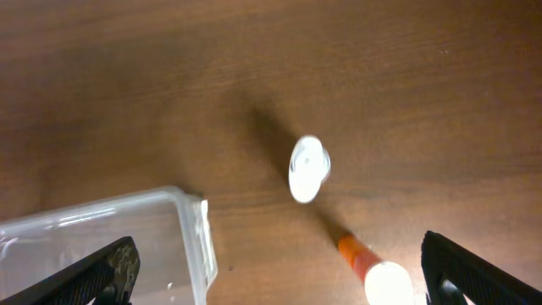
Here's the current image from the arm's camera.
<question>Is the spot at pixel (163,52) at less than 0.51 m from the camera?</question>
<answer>Yes</answer>
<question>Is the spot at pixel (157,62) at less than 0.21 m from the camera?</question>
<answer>No</answer>
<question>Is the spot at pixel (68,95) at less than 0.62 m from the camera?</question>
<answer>Yes</answer>
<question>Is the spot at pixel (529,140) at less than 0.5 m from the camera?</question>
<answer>Yes</answer>
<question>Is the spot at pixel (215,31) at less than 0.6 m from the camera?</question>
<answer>Yes</answer>
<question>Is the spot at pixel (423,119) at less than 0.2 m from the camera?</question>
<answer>No</answer>
